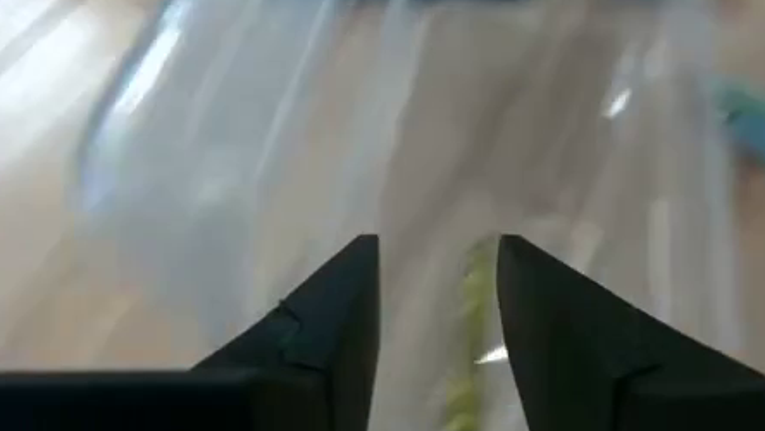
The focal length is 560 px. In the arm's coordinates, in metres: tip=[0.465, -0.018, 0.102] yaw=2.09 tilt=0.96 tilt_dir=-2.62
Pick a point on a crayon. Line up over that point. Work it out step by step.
Crayon: at (469, 345)
Where the gripper would land: (428, 386)
Gap right in the picture: about 0.015 m
Gap up in the picture: about 0.014 m
Picture right, in the arm's axes = (cos(yaw), sin(yaw)) = (cos(2.09), sin(2.09)) = (-0.496, 0.868)
Picture up, in the arm's axes = (-sin(yaw), cos(yaw)) = (-0.868, -0.496)
Move = gap right * picture right + gap up * picture up = 0.015 * (-0.496, 0.868) + 0.014 * (-0.868, -0.496) = (-0.020, 0.006) m
New position = tip + move = (0.465, -0.018) + (-0.020, 0.006) = (0.445, -0.012) m
Distance to move = sqrt((-0.020)^2 + 0.006^2) = 0.021 m
Already lined up (within 0.02 m)? 0.021 >= 0.02, so no
